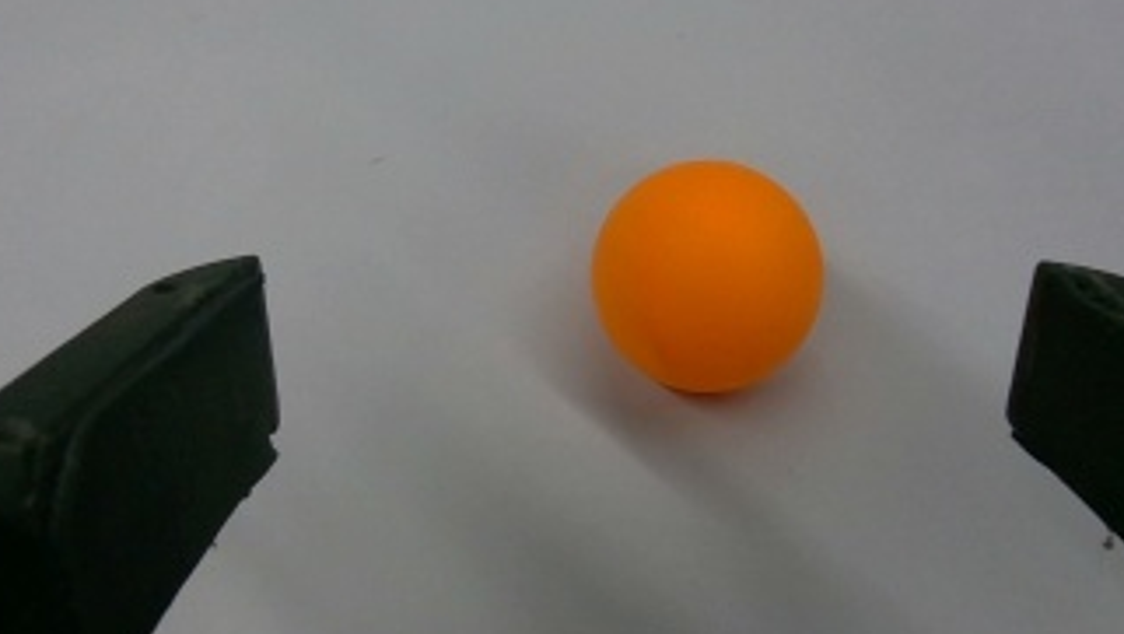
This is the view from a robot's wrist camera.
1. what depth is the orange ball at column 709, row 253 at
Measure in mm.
119 mm
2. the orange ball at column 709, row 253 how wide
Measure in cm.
3.8 cm
